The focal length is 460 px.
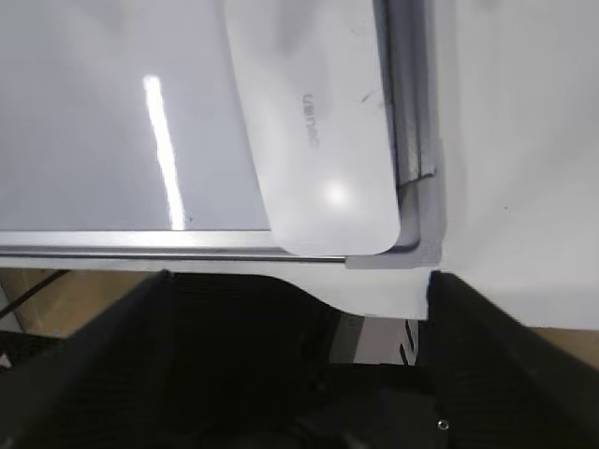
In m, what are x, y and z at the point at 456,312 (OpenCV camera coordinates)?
(0.033, 0.023, 0.099)

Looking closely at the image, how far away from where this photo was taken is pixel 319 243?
0.713 ft

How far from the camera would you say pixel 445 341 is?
0.10 m

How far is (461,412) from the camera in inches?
3.87

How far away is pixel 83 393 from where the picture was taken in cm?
7.4

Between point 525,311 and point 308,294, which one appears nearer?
point 525,311

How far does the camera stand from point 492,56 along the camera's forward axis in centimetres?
20.8

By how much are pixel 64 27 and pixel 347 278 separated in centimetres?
20.7

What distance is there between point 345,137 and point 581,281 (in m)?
0.14

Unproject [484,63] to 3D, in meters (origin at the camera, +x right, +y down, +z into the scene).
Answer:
(0.083, -0.065, 0.210)

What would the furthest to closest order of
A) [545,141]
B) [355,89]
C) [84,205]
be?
1. [84,205]
2. [545,141]
3. [355,89]

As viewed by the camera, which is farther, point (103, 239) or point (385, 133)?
point (103, 239)

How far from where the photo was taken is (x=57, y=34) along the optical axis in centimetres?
25.1

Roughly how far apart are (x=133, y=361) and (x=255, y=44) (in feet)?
0.46

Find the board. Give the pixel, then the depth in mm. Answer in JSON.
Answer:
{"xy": [112, 140], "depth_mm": 264}

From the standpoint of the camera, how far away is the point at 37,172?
0.940 ft

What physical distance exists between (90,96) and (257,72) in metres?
0.12

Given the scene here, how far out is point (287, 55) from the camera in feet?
0.62
